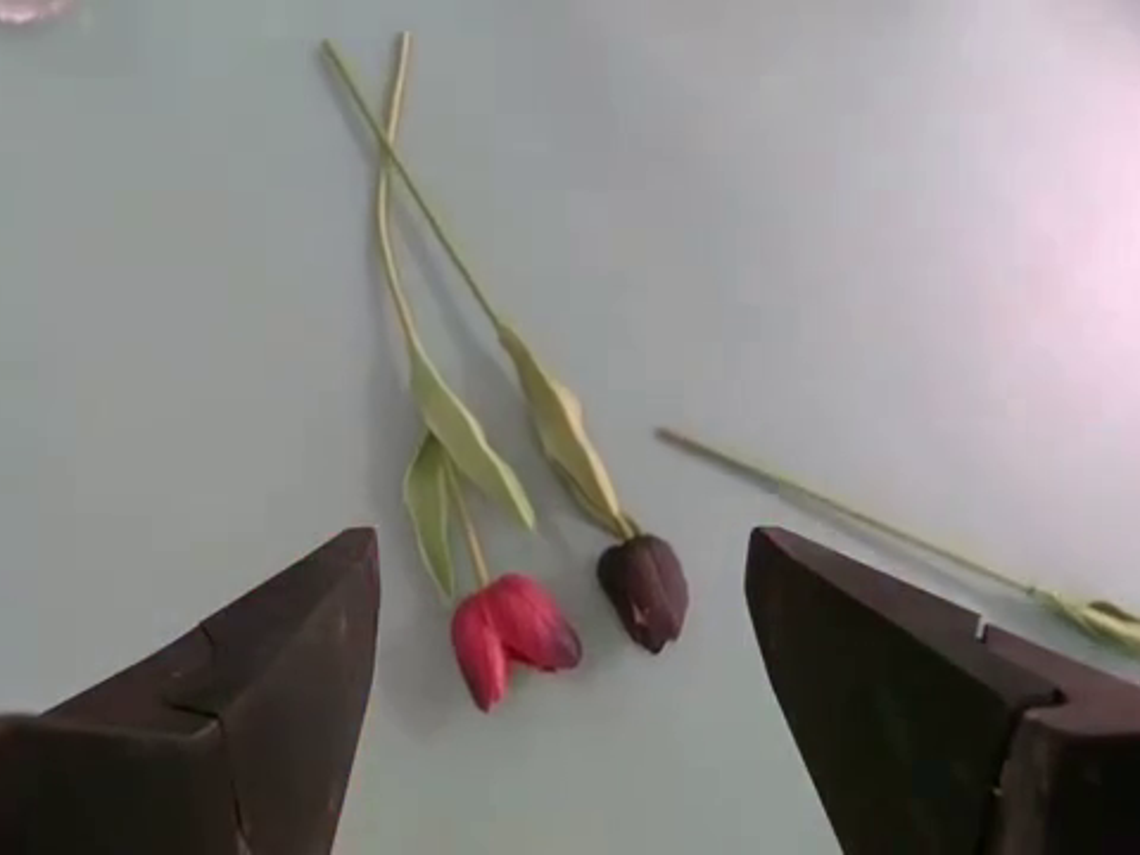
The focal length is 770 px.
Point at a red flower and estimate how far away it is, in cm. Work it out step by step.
Location: (507, 640)
Edges: (459, 661), (559, 610)
Apparent size = sqrt((559 - 459)**2 + (661 - 610)**2) = 112 px
Actual size ~ 4.4 cm
Depth = focal length * actual size / apparent size = 770 * 4.4 / 112 = 30.3 cm
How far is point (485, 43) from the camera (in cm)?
40.0
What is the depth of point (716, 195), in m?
0.392
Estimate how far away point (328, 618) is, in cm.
7.9
